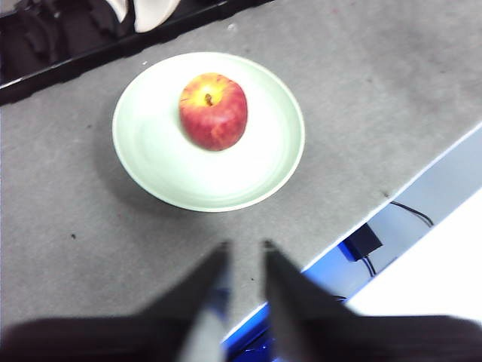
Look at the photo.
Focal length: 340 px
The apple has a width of 6.8 cm.
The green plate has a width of 19.6 cm.
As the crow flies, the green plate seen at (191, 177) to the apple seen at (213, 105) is 7.7 cm.
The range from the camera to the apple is 33.2 cm.
